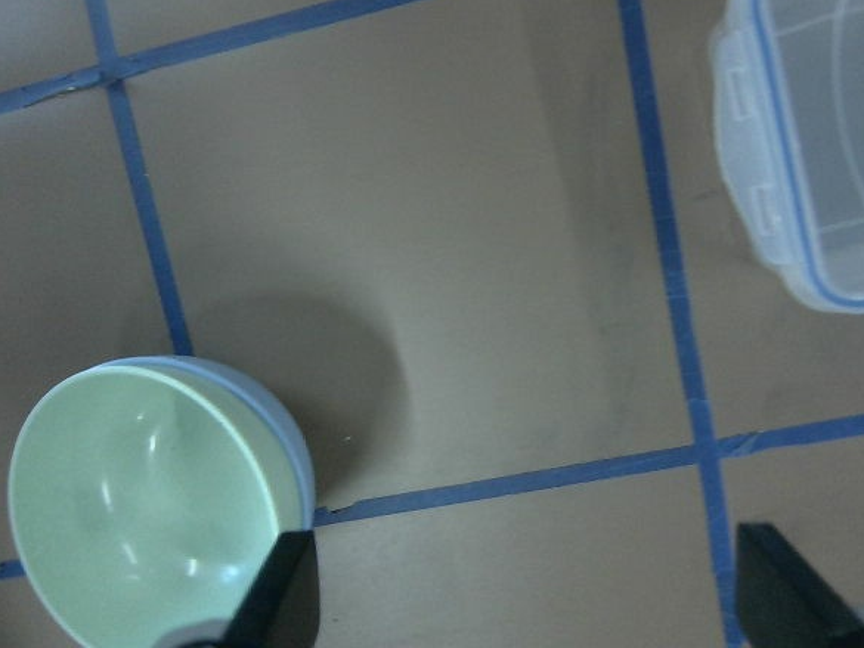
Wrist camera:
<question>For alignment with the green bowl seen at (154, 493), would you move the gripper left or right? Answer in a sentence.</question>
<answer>Relative to the end effector, the green bowl seen at (154, 493) falls on the left.</answer>
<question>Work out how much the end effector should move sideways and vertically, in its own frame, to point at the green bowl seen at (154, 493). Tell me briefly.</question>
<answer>You'd move 6.9 inches left and 2.6 inches down.</answer>
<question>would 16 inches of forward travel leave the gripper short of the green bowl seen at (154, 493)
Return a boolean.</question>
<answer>False</answer>
